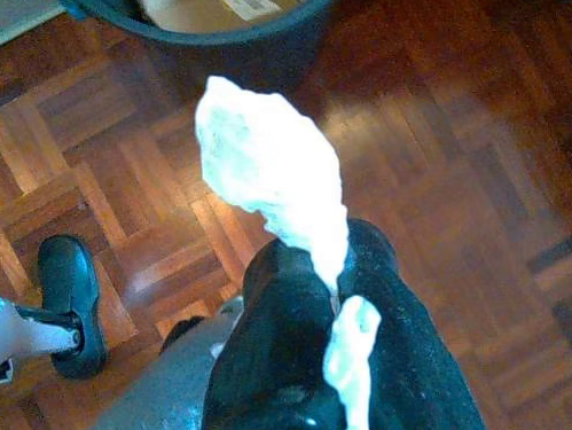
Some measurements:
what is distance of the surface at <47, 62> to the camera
668 mm.
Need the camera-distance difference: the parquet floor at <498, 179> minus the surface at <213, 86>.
579 mm.
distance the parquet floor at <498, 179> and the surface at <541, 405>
332 mm.
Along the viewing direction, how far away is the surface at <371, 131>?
645 mm.
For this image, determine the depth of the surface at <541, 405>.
642 mm.
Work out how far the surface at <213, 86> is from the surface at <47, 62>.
712 mm.
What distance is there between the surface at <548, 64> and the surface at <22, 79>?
742 mm.
